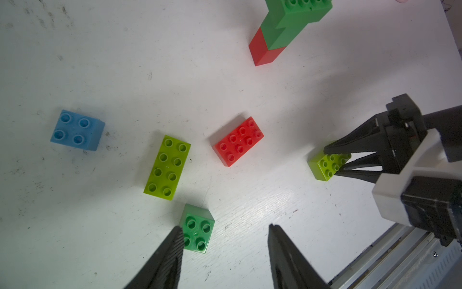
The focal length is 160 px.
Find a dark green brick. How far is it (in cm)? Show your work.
Pixel: (197, 229)
Edge pixels: (180, 224), (211, 233)
Size in the image = √((211 - 180)² + (233 - 224)²) = 32 px
Real size ≈ 3.2 cm
Depth = focal length · real size / size in the image = 160 · 3.2 / 32 = 16.0 cm
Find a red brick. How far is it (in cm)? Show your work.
Pixel: (238, 141)
Edge pixels: (218, 157), (259, 127)
Size in the image = √((259 - 218)² + (157 - 127)²) = 51 px
Real size ≈ 6.6 cm
Depth = focal length · real size / size in the image = 160 · 6.6 / 51 = 20.7 cm
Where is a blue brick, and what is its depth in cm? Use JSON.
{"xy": [78, 129], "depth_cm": 16.1}
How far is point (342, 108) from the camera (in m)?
0.289
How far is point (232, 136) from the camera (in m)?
0.202
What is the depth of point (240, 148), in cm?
20.7
